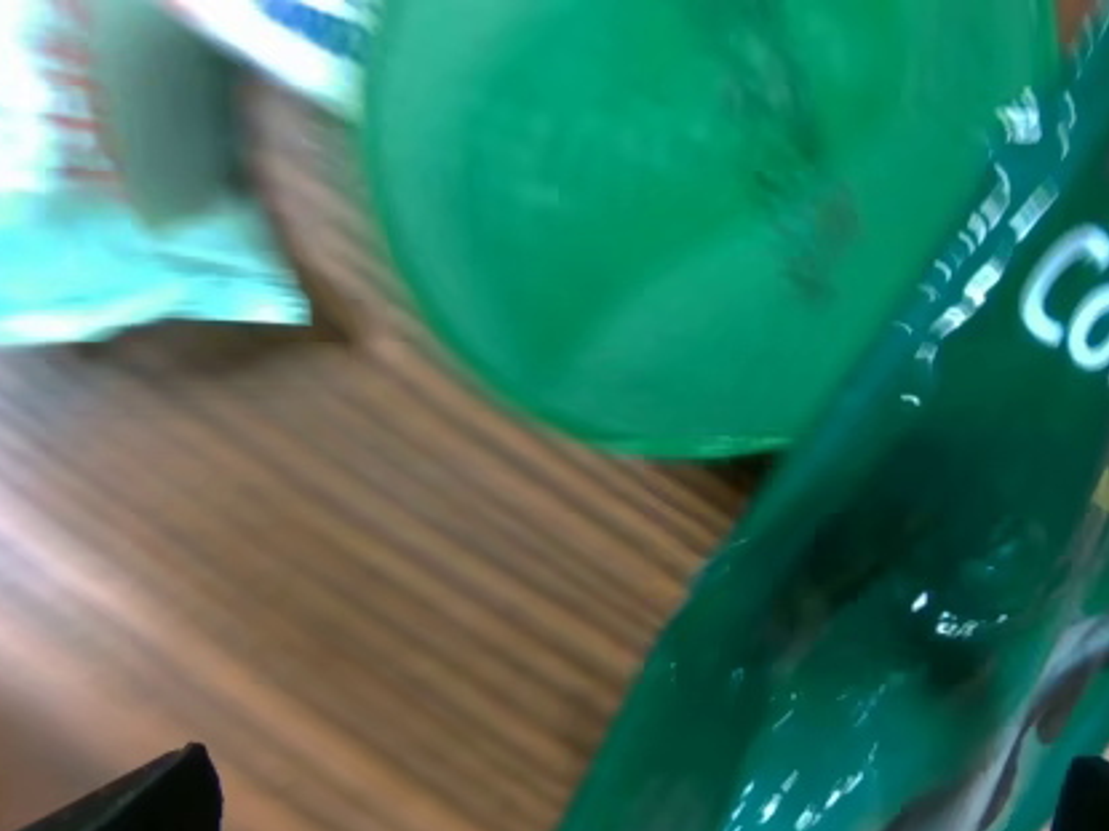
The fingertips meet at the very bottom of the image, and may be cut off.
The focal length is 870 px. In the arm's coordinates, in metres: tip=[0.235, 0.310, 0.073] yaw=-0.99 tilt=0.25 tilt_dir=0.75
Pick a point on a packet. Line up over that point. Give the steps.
Packet: pixel (17, 132)
Where the gripper would land: (655, 575)
Gap right in the picture: about -0.096 m
Gap up in the picture: about 0.078 m
Picture right, in the arm's axes = (cos(yaw), sin(yaw)) = (cos(-0.99), sin(-0.99)) = (0.549, -0.836)
Picture up, in the arm's axes = (-sin(yaw), cos(yaw)) = (0.836, 0.549)
Move = gap right * picture right + gap up * picture up = -0.096 * (0.549, -0.836) + 0.078 * (0.836, 0.549) = (0.013, 0.123) m
Target = tip + move = (0.235, 0.310) + (0.013, 0.123) = (0.248, 0.433) m
Length of the move = sqrt(0.013^2 + 0.123^2) = 0.124 m
Lined up to begin with (within 0.02 m)? 0.124 >= 0.02, so no
